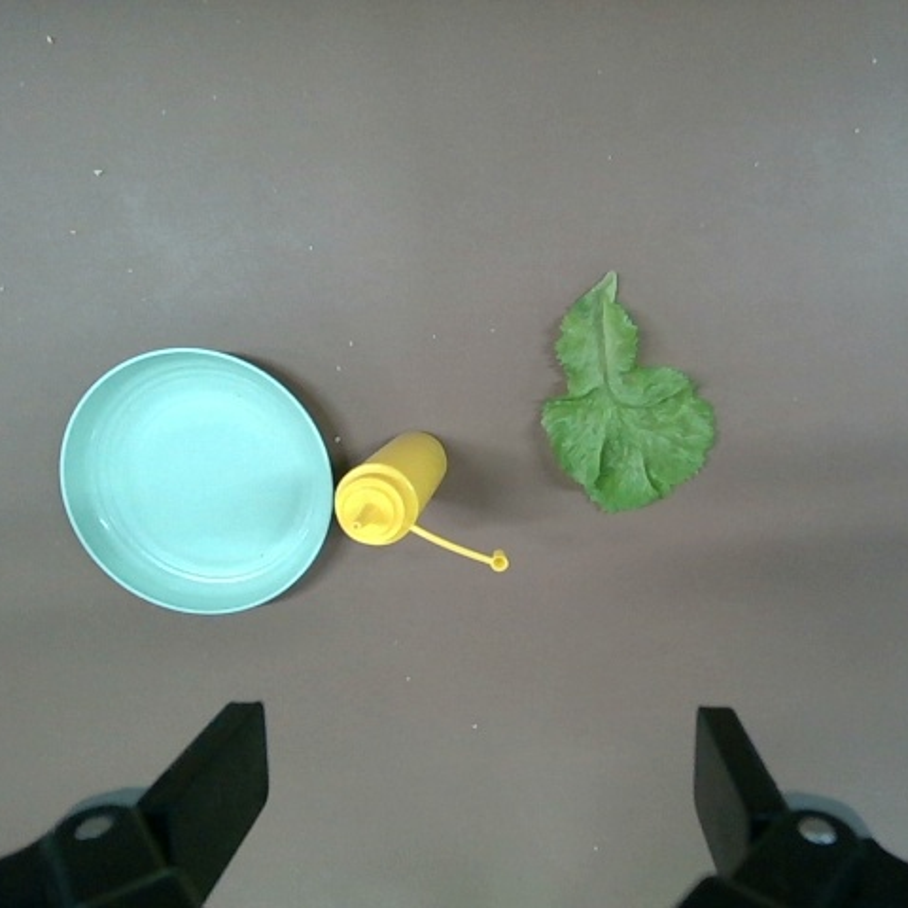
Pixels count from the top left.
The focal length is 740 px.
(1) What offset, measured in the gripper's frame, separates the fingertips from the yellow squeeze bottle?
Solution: You'd move 7 cm left, 1 cm up and 24 cm forward.
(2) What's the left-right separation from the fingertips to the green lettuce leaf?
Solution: Estimate: 8 cm right.
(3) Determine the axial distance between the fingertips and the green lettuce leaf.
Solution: That'd be 38 cm.
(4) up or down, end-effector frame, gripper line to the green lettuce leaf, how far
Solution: Approximately 5 cm up.
